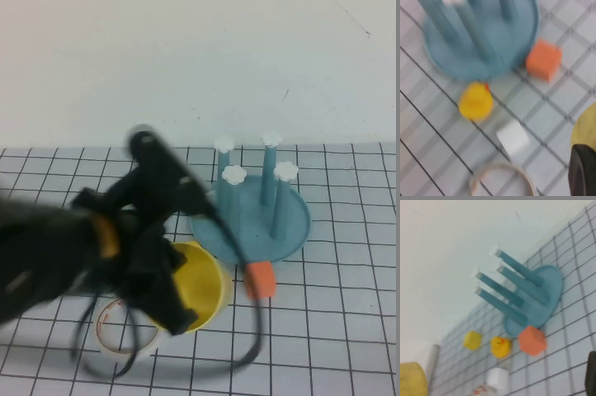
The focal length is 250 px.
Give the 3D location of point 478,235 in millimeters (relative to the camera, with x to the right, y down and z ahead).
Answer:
(-45, -150, 596)

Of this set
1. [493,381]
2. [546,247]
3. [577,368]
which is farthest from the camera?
[546,247]

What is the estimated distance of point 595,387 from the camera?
3.72 inches

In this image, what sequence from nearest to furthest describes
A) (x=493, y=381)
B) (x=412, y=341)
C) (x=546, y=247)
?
(x=493, y=381)
(x=546, y=247)
(x=412, y=341)

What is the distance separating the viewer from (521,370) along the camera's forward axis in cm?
44.3

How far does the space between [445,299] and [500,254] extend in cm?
33.6

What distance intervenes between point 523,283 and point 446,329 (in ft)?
1.610

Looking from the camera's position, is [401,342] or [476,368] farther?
[401,342]

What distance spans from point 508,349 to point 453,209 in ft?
1.078

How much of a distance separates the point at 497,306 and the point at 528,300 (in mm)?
84

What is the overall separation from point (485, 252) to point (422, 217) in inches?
6.49

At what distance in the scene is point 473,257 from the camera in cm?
64.0

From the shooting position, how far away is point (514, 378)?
1.467 ft

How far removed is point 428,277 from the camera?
2.301ft

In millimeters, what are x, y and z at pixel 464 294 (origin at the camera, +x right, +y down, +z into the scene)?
(-101, -9, 741)

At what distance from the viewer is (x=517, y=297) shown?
543mm

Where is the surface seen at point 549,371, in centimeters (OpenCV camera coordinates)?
(8.2, 11.6, 38.9)

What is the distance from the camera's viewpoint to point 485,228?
0.583m

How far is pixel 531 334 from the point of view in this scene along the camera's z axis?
16.52 inches

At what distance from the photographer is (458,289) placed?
726 mm

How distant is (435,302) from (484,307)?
0.157 m

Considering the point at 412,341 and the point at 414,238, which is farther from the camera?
the point at 412,341

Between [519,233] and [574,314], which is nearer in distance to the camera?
[574,314]
